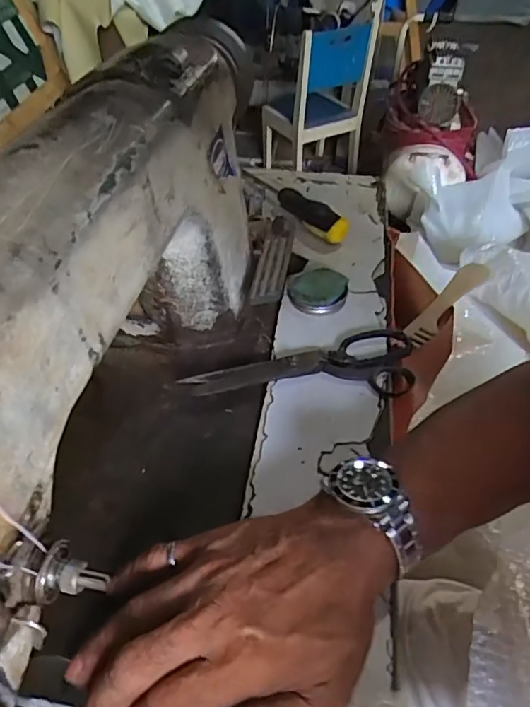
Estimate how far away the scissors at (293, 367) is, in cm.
43.8
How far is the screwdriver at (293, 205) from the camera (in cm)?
60.9
